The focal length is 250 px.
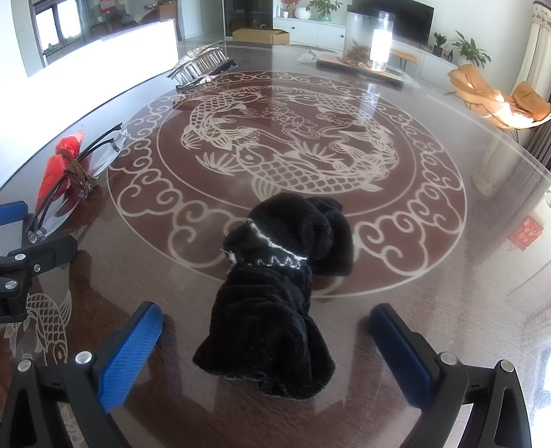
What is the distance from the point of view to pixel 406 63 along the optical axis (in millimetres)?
1848

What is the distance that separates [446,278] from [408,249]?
0.033m

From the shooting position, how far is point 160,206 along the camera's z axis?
153 millimetres

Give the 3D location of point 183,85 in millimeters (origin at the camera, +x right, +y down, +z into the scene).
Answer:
(-123, -190, 282)

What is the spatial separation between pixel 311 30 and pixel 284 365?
123.68 inches

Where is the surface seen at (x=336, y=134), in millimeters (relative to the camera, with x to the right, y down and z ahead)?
(57, -83, 214)

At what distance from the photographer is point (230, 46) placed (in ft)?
1.551

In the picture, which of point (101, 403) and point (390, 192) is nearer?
point (101, 403)

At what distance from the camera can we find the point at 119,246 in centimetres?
13.3

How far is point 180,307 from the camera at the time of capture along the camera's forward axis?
4.43 inches

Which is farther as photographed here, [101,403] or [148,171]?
[148,171]

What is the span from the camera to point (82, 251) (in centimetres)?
12.8

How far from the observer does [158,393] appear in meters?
0.084

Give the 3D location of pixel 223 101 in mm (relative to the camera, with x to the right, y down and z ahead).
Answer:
(-58, -142, 255)

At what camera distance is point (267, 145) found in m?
0.197

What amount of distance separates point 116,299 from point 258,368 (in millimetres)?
95

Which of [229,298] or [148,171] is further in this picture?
[148,171]

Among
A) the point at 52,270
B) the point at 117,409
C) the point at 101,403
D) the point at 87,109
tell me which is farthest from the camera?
the point at 87,109

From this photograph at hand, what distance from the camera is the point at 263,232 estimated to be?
0.096 meters

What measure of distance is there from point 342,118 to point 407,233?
0.147 m

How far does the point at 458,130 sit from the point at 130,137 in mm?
417

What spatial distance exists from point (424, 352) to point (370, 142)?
0.191 metres

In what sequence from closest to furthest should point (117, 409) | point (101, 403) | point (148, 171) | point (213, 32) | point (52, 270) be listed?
1. point (101, 403)
2. point (117, 409)
3. point (52, 270)
4. point (148, 171)
5. point (213, 32)
